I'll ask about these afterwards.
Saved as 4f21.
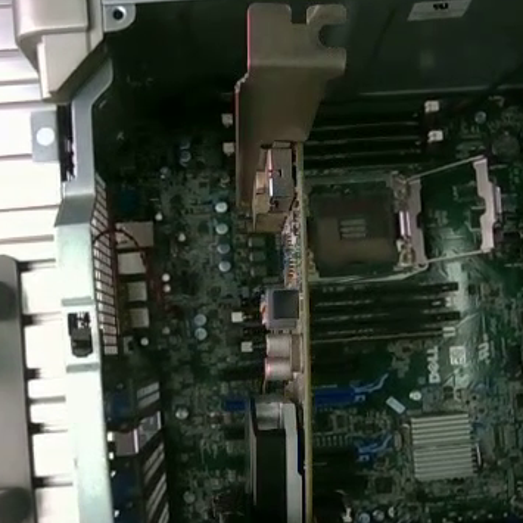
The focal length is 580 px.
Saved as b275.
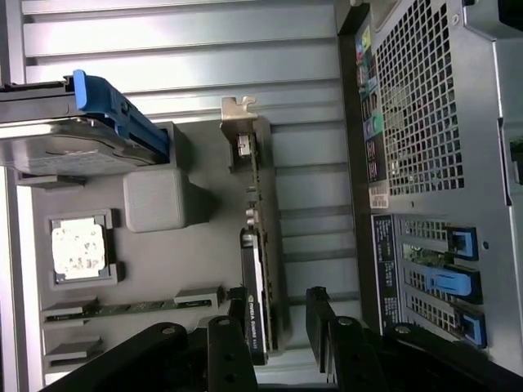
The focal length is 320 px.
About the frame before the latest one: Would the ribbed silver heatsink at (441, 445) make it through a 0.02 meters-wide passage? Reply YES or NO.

NO.

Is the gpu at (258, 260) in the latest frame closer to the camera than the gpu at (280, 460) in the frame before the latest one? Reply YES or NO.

NO.

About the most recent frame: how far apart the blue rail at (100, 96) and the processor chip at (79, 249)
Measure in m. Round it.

0.18 meters.

